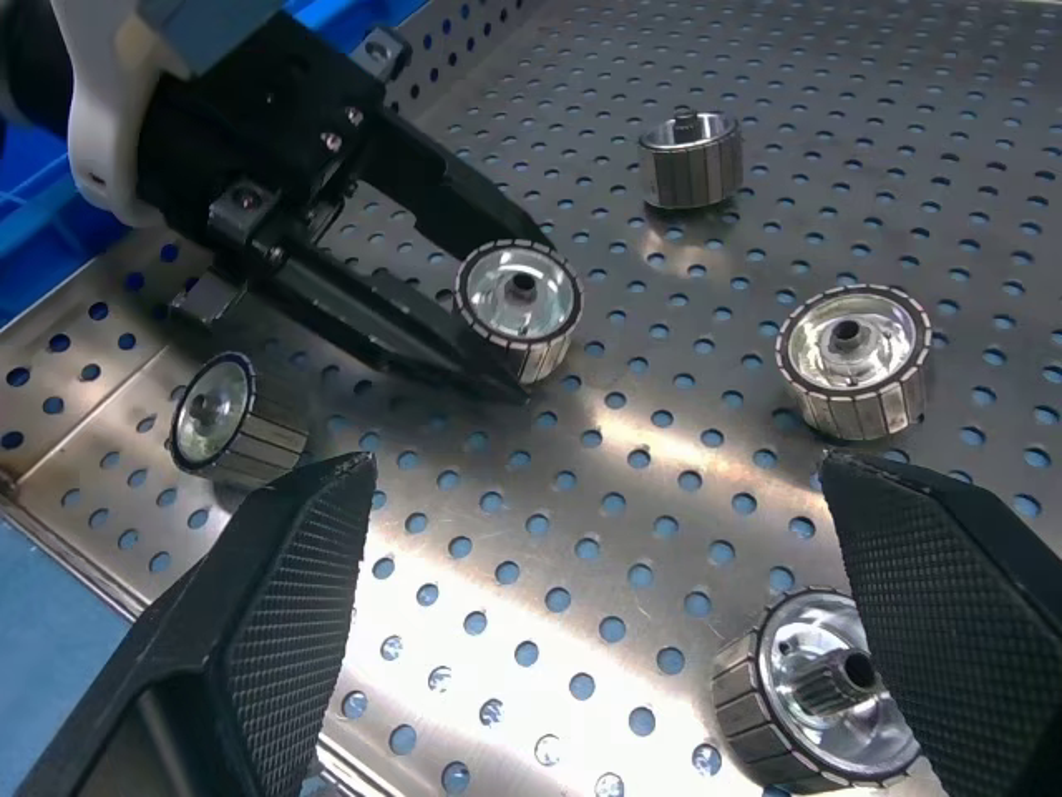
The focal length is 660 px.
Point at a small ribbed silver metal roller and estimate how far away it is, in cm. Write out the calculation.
Pixel: (853, 347)
Edges: (845, 439), (858, 284)
Size in the image = √((858 − 845)² + (439 − 284)²) = 156 px
Actual size ≈ 4.5 cm
Distance = focal length × actual size ÷ size in the image = 660 × 4.5 ÷ 156 = 19.0 cm
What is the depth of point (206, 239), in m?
0.17
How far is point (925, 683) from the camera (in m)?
0.07
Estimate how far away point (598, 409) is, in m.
0.21
